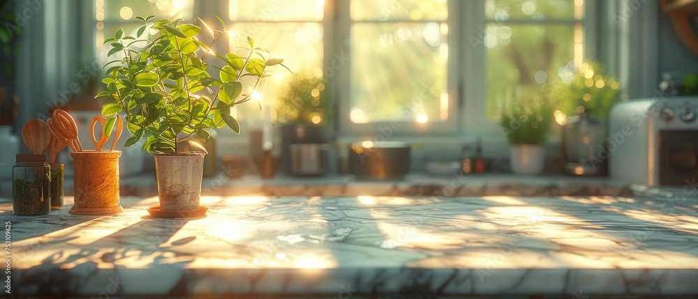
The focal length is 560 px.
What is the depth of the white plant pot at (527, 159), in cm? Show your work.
Edges: (510, 159), (545, 159)
Actual size across the view ≈ 16.4 cm
Apparent size = 545 - 510 = 35 px
Distance from the camera = focal length * actual size / apparent size = 560 * 16.4 / 35 = 262.4 cm
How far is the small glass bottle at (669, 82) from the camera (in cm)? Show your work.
Edges: (668, 72), (668, 96)
Actual size across the view ≈ 10.6 cm
Apparent size = 96 - 72 = 24 px
Distance from the camera = focal length * actual size / apparent size = 560 * 10.6 / 24 = 247.3 cm
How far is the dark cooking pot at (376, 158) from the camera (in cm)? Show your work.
Edges: (349, 160), (410, 161)
Actual size across the view ≈ 25.3 cm
Apparent size = sqrt((410 - 349)^2 + (161 - 160)^2) = 61 px
Distance from the camera = focal length * actual size / apparent size = 560 * 25.3 / 61 = 232.3 cm
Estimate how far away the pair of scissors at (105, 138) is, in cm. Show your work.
Edges: (99, 115), (99, 151)
Actual size across the view ≈ 6.7 cm
Apparent size = 151 - 115 = 36 px
Distance from the camera = focal length * actual size / apparent size = 560 * 6.7 / 36 = 104.2 cm
